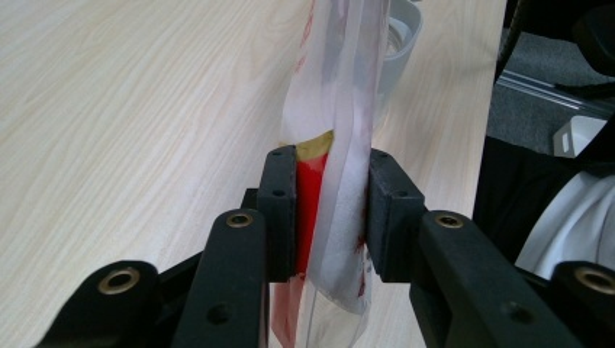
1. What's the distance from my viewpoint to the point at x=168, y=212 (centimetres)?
About 26.1 cm
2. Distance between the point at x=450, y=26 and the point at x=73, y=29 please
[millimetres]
About 443 mm
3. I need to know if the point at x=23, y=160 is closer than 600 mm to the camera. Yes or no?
Yes
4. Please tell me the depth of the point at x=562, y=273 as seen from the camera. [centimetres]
About 6.1 cm
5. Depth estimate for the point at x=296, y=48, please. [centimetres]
About 35.5 cm
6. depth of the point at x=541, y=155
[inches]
About 15.6 in
